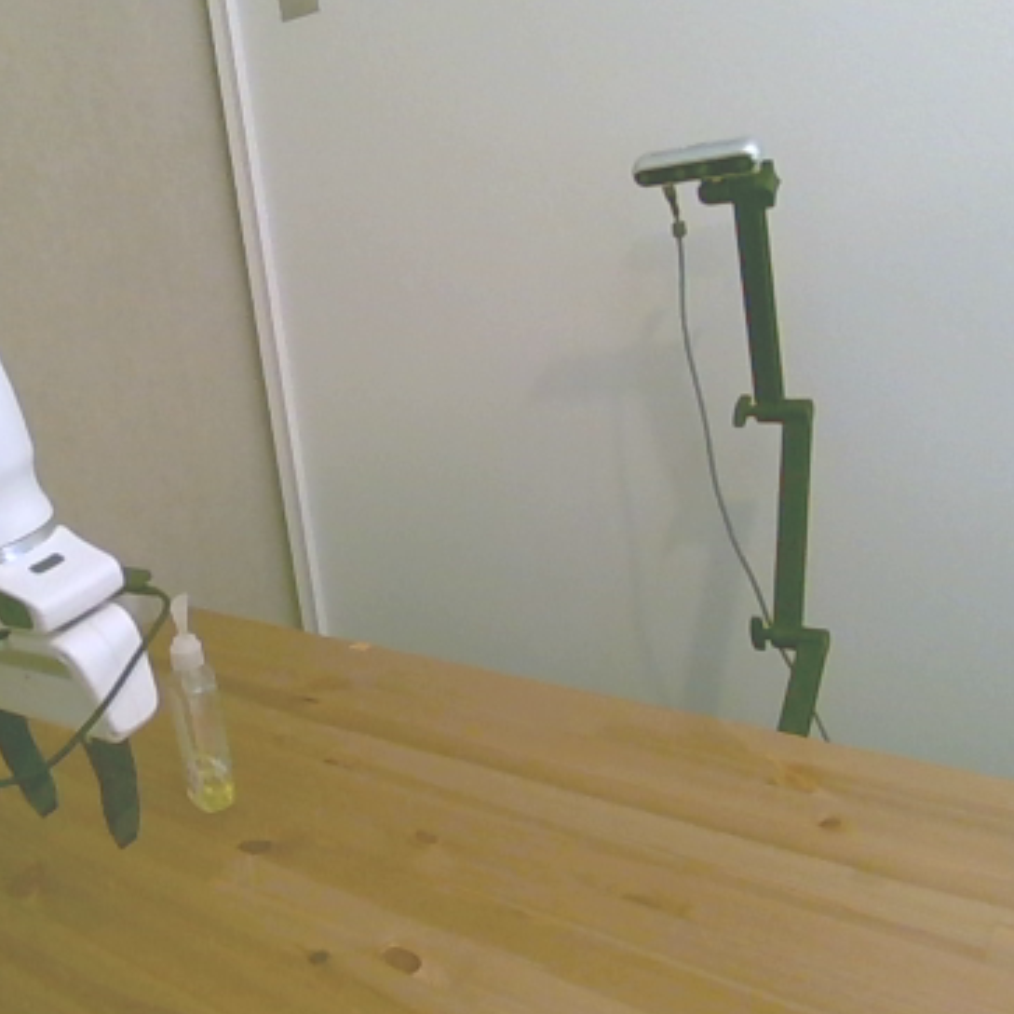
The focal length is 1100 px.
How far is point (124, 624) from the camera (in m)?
0.66
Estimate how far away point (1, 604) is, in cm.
65.1
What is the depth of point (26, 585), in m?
0.64
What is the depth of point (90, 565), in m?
0.66
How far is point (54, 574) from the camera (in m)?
0.65
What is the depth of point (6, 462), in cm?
65.3
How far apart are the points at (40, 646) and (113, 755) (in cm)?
8.6
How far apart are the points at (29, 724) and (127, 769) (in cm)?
9.7
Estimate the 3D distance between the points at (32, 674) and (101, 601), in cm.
7.5
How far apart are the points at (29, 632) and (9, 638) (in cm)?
5.0
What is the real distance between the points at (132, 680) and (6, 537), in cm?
11.4
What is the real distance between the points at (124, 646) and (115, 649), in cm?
0.6
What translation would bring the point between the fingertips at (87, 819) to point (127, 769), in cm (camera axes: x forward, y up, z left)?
-4.5, 4.6, -3.6
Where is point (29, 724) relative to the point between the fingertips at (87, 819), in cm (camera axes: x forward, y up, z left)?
0.8, 6.4, 4.3
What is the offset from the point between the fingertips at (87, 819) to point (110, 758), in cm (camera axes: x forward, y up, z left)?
-6.0, 5.7, -2.8
